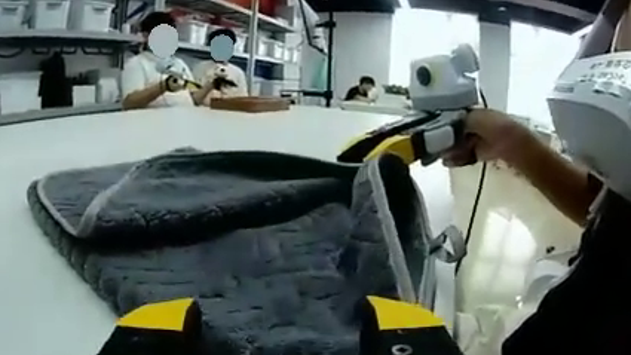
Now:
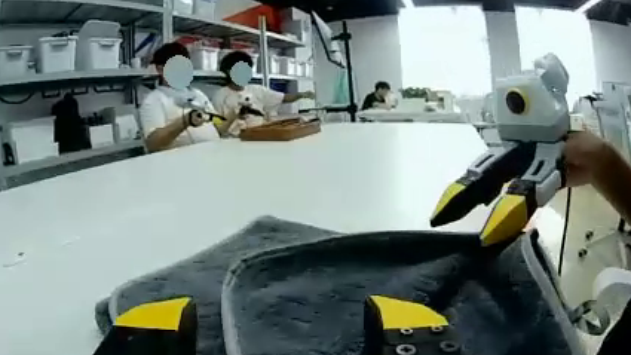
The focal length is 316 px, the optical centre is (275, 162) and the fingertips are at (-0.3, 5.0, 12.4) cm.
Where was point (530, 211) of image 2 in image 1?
[417, 154]
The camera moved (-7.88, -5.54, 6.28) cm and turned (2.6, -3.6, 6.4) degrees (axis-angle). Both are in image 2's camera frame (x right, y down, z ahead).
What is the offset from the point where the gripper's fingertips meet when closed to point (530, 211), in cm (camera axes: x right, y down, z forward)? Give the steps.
In image 1: (417, 154)
Lens distortion: too large to triangulate
Estimated depth ~ 19.1 cm
Right of the camera ~ 20.7 cm
Down from the camera ~ 4.0 cm
From the fingertips = (right, down, depth) - fingertips = (20.7, 4.0, 19.1) - (-0.3, 5.0, 12.4) = (21.0, -1.0, 6.7) cm
If I closed now, would that point be between the fingertips? no
